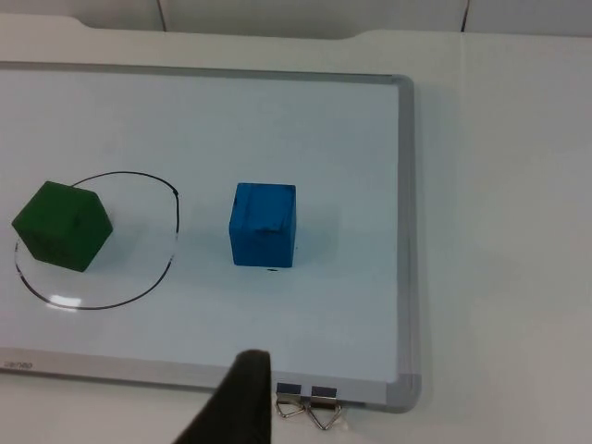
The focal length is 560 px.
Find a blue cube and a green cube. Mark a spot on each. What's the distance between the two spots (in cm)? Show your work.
Blue cube: pixel (262, 228), depth ≈ 44.0 cm
Green cube: pixel (62, 226), depth ≈ 45.0 cm
Gap in the image plane ≈ 15.8 cm
Depth gap = 45.0 - 44.0 = 1.0 cm
Distance = sqrt(gap in the image plane^2 + depth gap^2) = sqrt(15.8^2 + 1.0^2) = 15.8 cm
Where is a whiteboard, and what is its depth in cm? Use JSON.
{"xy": [167, 296], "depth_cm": 46.5}
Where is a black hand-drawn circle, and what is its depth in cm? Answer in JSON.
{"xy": [136, 173], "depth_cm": 56.1}
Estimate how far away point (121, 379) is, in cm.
42.2
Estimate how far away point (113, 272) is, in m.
0.483
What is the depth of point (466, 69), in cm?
66.0
